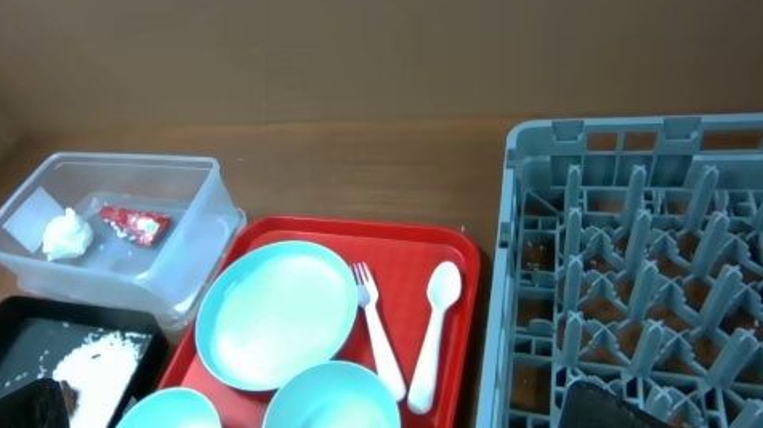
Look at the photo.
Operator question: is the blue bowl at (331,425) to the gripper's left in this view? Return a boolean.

False

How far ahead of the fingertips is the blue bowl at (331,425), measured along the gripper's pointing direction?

0.282 m.

